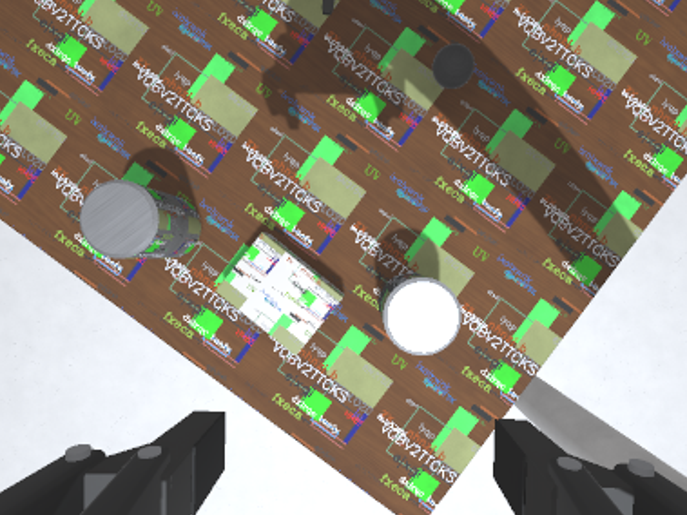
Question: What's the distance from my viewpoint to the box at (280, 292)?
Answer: around 17.7 inches

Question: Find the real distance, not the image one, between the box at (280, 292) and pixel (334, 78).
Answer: around 10.4 inches

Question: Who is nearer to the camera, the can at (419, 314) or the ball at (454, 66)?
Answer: the can

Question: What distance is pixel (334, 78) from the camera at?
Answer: around 19.3 inches

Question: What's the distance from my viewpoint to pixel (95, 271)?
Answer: around 19.7 inches

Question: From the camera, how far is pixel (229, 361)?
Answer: around 19.5 inches

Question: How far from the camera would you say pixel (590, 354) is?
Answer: around 42.4 inches

